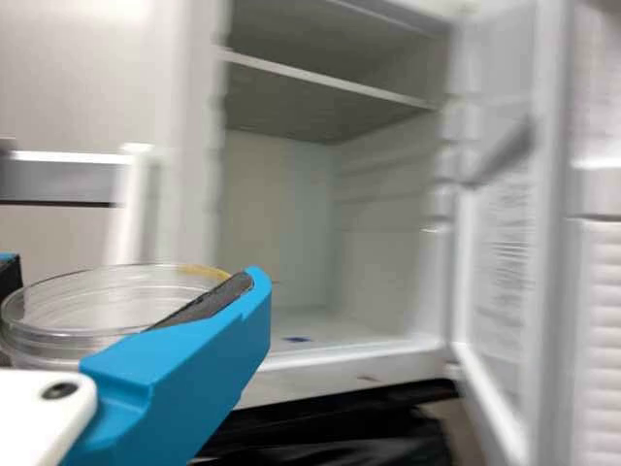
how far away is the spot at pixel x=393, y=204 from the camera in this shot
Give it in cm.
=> 57.1 centimetres
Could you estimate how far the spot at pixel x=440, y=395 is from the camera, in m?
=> 0.459 metres
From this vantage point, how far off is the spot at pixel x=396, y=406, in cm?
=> 43.6 centimetres
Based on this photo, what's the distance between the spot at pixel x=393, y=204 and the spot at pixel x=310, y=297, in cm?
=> 22.4 centimetres
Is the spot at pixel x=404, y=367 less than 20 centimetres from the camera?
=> nope
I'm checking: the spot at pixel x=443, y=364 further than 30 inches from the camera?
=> nope
